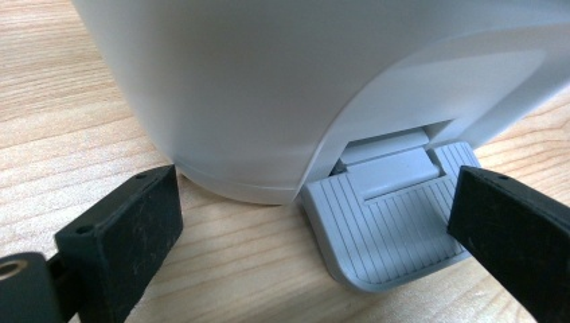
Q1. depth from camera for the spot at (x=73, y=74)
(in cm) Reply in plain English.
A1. The camera is separated from the spot at (x=73, y=74) by 12.1 centimetres.

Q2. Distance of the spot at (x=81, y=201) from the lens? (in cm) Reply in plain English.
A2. The distance between the lens and the spot at (x=81, y=201) is 9.7 centimetres.

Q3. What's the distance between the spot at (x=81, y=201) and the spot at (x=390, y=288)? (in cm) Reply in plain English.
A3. The spot at (x=81, y=201) and the spot at (x=390, y=288) are 10.4 centimetres apart.

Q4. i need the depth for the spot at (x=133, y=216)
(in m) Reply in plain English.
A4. The spot at (x=133, y=216) is at a depth of 0.064 metres.

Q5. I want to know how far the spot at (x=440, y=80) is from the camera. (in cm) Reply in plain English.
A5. The camera is separated from the spot at (x=440, y=80) by 6.3 centimetres.

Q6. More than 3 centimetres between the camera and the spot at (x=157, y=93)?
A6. yes

